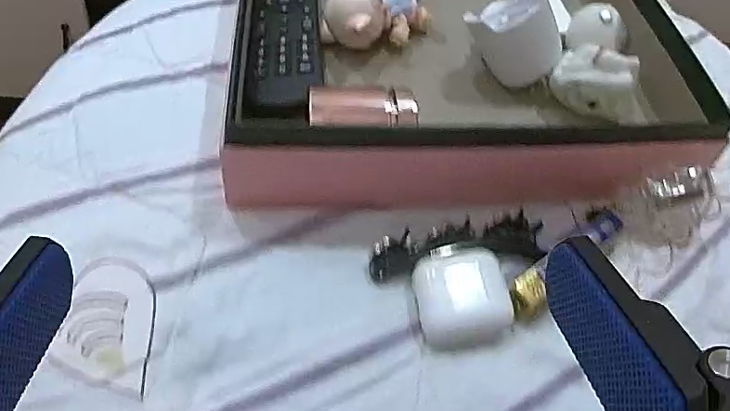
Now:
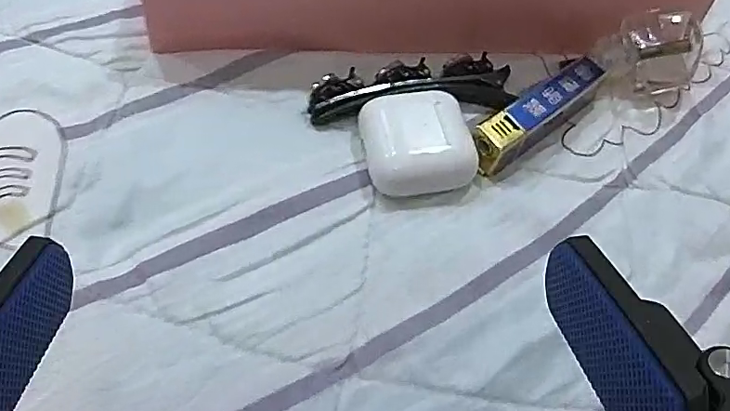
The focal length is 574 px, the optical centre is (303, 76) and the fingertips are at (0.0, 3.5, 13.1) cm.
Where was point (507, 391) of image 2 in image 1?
out of view
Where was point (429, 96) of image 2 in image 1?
[473, 257]
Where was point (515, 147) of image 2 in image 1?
[545, 300]
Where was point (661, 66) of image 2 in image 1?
[675, 215]
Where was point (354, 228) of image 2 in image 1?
[407, 373]
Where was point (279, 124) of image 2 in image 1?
[343, 281]
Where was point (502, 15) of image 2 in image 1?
[539, 178]
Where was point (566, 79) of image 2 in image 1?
[591, 231]
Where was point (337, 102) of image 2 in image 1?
[394, 262]
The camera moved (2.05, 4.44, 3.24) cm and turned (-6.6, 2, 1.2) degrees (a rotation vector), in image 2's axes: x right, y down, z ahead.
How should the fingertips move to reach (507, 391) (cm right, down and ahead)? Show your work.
Same point in image 1: out of view, so can't triangulate
Estimated depth: about 15.9 cm
Right of the camera: about 6.7 cm
Down from the camera: about 10.4 cm
From the fingertips = (right, down, depth) - fingertips = (6.7, 10.4, 15.9) - (0.0, 3.5, 13.1) = (6.7, 6.9, 2.8) cm
Is that point where the fingertips would close? no
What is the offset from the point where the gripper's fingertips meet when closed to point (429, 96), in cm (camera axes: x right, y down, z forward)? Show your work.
Same point in image 1: (473, 257)
Lens distortion: too large to triangulate
Estimated depth: about 22.2 cm
Right of the camera = (x - centre x) * depth / focal length = (429 - 303) * 22.2 / 574 = 4.9 cm
Down from the camera = (y - centre y) * depth / focal length = (96 - 76) * 22.2 / 574 = 0.8 cm
From the fingertips = (right, down, depth) - fingertips = (4.9, 0.8, 22.2) - (0.0, 3.5, 13.1) = (4.9, -2.7, 9.1) cm
Is that point where the fingertips would close? no
